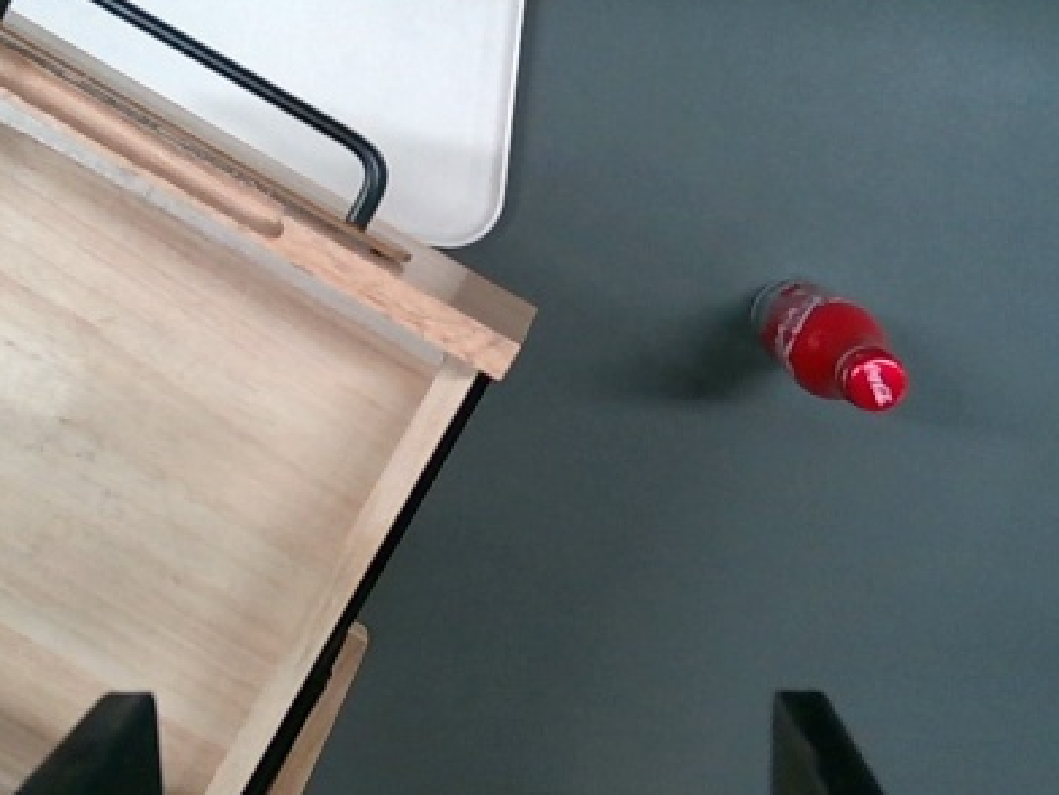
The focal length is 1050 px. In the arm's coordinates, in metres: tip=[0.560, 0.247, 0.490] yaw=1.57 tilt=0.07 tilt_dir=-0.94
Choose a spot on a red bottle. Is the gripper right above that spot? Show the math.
Red bottle: pixel (822, 336)
Where the gripper would land: (554, 303)
Error right in the picture ≈ 0.135 m
Error up in the picture ≈ -0.003 m
Picture right, in the arm's axes = (cos(yaw), sin(yaw)) = (cos(1.57), sin(1.57)) = (0.001, 1.000)
Picture up, in the arm's axes = (-sin(yaw), cos(yaw)) = (-1.000, 0.001)
Move = error right × picture right + error up × picture up = 0.135 × (0.001, 1.000) + (-0.003) × (-1.000, 0.001) = (0.003, 0.135) m
Goal = tip + move = (0.560, 0.247) + (0.003, 0.135) = (0.563, 0.382) m
Length of the move = √(0.003² + 0.135²) = 0.135 m
Lined up (within 0.02 m)? 0.135 ≥ 0.02, so no
